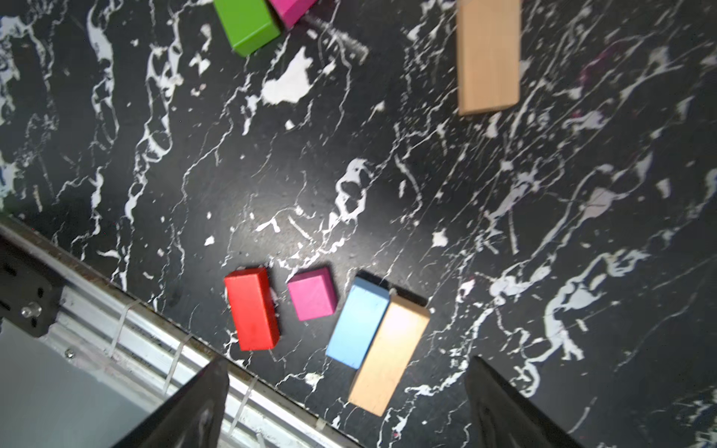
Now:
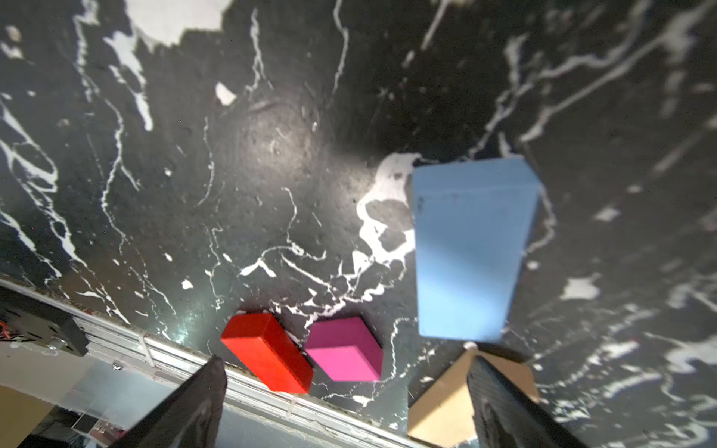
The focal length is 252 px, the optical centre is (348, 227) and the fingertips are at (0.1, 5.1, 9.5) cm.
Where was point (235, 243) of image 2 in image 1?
[262, 205]
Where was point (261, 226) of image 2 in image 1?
[282, 194]
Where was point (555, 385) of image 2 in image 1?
[445, 330]
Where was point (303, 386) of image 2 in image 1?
[272, 345]
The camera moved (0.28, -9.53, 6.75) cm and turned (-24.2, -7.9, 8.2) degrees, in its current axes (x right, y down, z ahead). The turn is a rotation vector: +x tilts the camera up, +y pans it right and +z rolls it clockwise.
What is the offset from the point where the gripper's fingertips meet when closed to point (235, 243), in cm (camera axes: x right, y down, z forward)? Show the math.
Match in image 1: (262, 205)
Lens distortion: small
Without the rotation = (262, 205) rotated by (24.2, 7.9, -8.2) degrees = (281, 102)
Shift in y = 102 − 243 = -141 px
Pixels from centre = 102 − 227 = -125 px
Depth = (focal length × move down − pixels from centre × move ahead) ÷ shift = (252 × (-9.53) − (-125) × 6.75) ÷ (-141) = (-2401.56 − (-843.75)) ÷ (-141) = -1557.81 ÷ (-141) = 11.0 cm
Right of the camera = (x − centre x) × depth ÷ focal length = (235 − 348) × 11.0 ÷ 252 = -4.9 cm
Down from the camera = (y − centre y) × depth ÷ focal length = (243 − 227) × 11.0 ÷ 252 = 0.7 cm
From the fingertips = (right, down, depth) − fingertips = (-4.9, 0.7, 11.0) − (0.1, 5.1, 9.5) = (-5.0, -4.4, 1.5) cm
Would closing now pinch that exact spot? no
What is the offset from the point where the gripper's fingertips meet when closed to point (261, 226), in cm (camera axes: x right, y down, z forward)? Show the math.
Match in image 1: (282, 194)
Lens distortion: small
Without the rotation = (282, 194) rotated by (24.2, 7.9, -8.2) degrees = (299, 84)
Shift in y = 84 − 226 = -142 px
Pixels from centre = 84 − 227 = -143 px
Depth = (focal length × move down − pixels from centre × move ahead) ÷ shift = (252 × (-9.53) − (-143) × 6.75) ÷ (-142) = (-2401.56 − (-965.25)) ÷ (-142) = -1436.31 ÷ (-142) = 10.1 cm
Right of the camera = (x − centre x) × depth ÷ focal length = (261 − 348) × 10.1 ÷ 252 = -3.5 cm
Down from the camera = (y − centre y) × depth ÷ focal length = (226 − 227) × 10.1 ÷ 252 = 0.0 cm
From the fingertips = (right, down, depth) − fingertips = (-3.5, 0.0, 10.1) − (0.1, 5.1, 9.5) = (-3.6, -5.1, 0.6) cm
Would closing now pinch that exact spot? no
